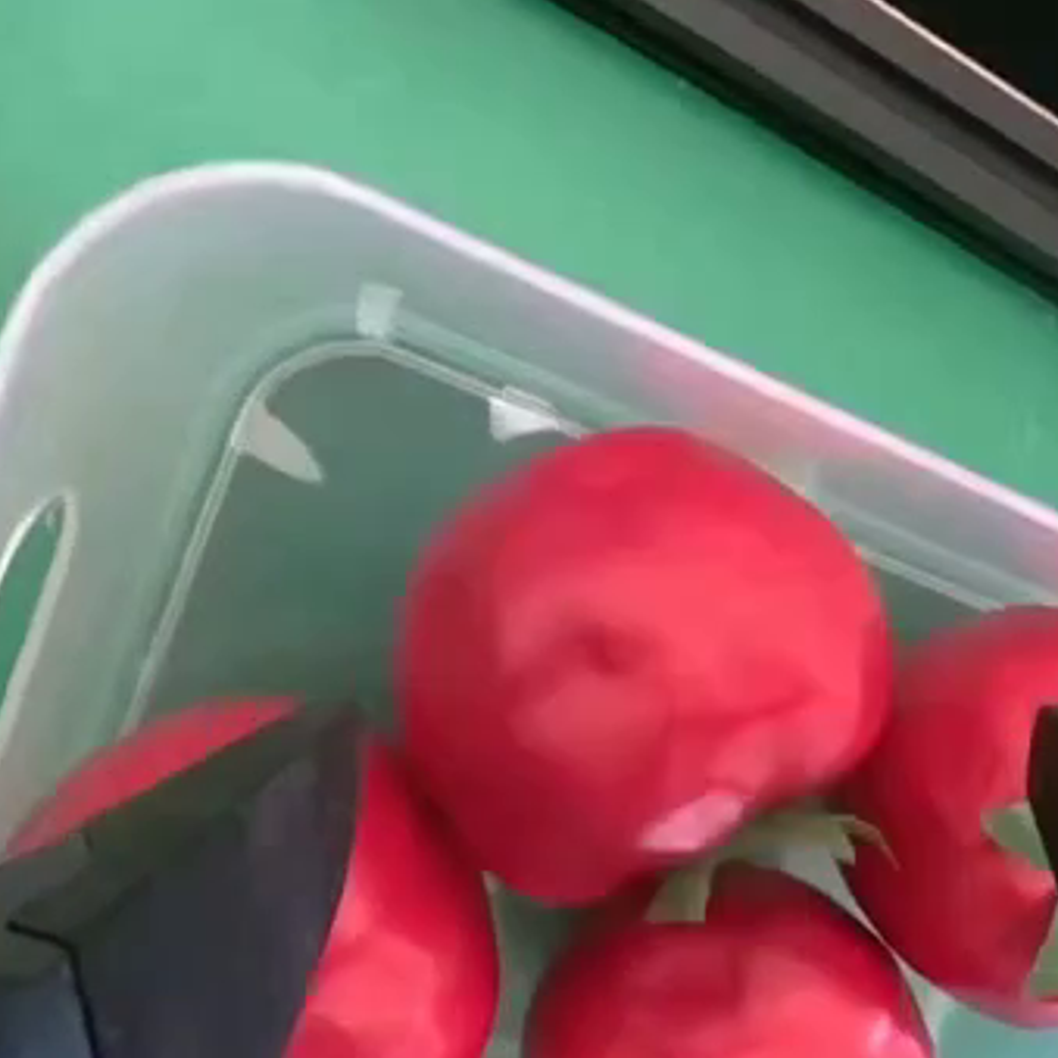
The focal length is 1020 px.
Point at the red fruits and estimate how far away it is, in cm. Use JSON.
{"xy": [638, 672], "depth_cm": 11.8}
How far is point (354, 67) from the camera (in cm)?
16.4
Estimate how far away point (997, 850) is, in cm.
14.0
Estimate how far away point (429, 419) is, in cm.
17.5
